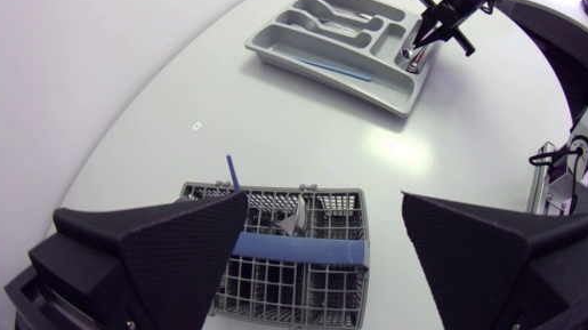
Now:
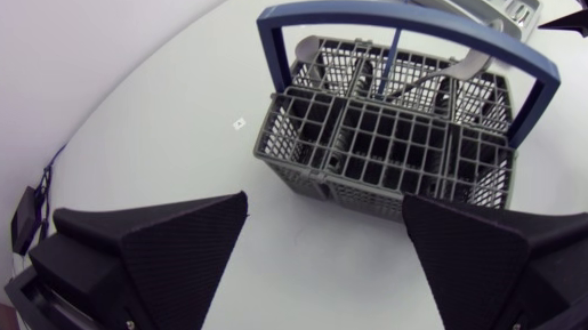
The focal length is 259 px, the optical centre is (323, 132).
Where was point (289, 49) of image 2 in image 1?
[188, 160]
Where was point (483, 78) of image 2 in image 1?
[339, 200]
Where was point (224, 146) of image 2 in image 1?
hidden
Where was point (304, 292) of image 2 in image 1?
out of view
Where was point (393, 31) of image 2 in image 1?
[277, 120]
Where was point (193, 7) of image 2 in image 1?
[105, 115]
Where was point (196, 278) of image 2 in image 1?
on the gripper
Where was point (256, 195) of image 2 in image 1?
hidden
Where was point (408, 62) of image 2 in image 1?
[265, 200]
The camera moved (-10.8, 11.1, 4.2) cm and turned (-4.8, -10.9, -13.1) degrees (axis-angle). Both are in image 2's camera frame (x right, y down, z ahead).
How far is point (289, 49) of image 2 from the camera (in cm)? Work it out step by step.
Match in image 1: (188, 160)
Lens distortion: too large to triangulate
Estimated depth ≈ 43.9 cm
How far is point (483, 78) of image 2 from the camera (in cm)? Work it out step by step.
Match in image 1: (339, 200)
Lens distortion: too large to triangulate
Estimated depth ≈ 21.9 cm
